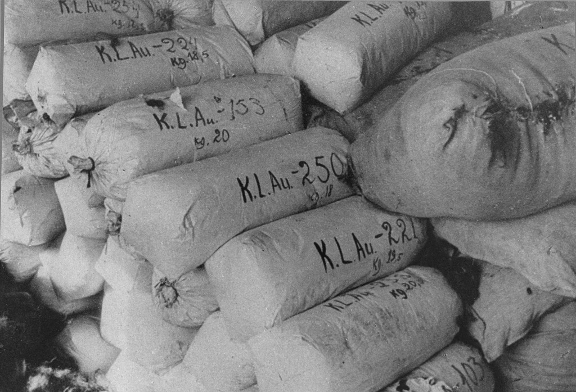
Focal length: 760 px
* **the cylindrical bundle near x=180, y=128 camera range:** 225 centimetres
* **closer: the spot at pixel x=496, y=244 or the spot at pixel x=207, y=58:** the spot at pixel x=496, y=244
* **sensor-to-spot at pixel x=131, y=112 distance:** 223 centimetres
* **the spot at pixel x=375, y=228 depth from viewpoint:** 226 centimetres
* **real distance the spot at pixel x=207, y=58 to the cylindrical bundle near x=180, y=128:** 38 centimetres
